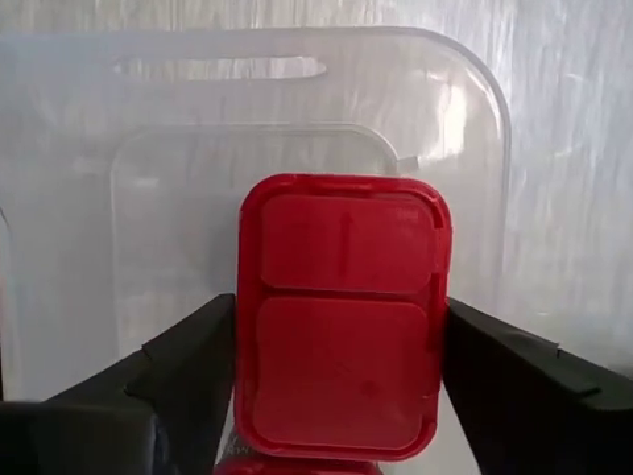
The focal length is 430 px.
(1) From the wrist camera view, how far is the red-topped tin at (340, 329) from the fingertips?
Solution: 15 mm
